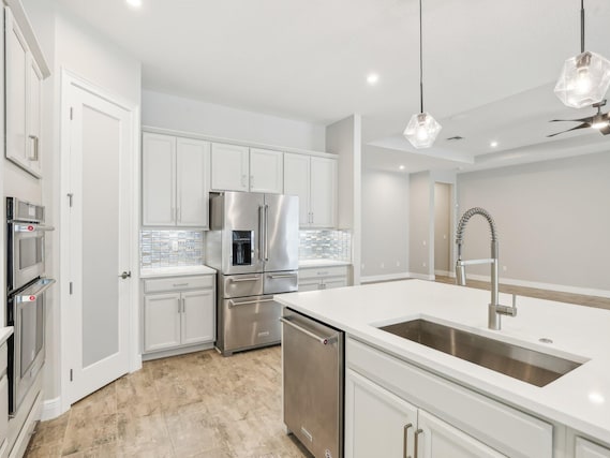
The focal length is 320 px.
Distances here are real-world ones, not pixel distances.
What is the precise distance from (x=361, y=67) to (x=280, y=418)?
127 inches

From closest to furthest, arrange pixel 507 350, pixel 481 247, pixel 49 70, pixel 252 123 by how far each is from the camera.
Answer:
pixel 507 350 < pixel 49 70 < pixel 252 123 < pixel 481 247

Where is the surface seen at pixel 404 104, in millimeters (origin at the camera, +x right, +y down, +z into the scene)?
(1301, -1626, 4264)

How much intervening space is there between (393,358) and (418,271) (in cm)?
778

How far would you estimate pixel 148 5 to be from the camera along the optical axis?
2354 mm

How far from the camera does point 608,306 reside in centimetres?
559

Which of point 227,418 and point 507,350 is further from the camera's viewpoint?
point 227,418

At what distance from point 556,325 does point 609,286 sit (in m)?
6.72

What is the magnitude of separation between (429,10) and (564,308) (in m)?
2.19

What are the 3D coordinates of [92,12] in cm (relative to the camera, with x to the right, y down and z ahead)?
(-160, -164, 241)

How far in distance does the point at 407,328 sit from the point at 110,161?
269 centimetres

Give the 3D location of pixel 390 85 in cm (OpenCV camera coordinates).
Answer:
(96, -162, 367)

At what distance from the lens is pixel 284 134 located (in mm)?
4729

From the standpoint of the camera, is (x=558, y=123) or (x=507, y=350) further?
(x=558, y=123)

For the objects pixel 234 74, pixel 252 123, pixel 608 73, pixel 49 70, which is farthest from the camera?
pixel 252 123

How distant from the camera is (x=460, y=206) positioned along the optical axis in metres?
8.67

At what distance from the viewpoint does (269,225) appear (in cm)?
375

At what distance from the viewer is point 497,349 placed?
139cm

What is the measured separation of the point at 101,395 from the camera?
8.56ft

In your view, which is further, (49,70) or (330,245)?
(330,245)

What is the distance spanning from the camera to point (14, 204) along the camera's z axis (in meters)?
1.51

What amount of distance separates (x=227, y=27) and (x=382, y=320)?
254 centimetres

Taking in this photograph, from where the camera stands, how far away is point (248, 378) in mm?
2993
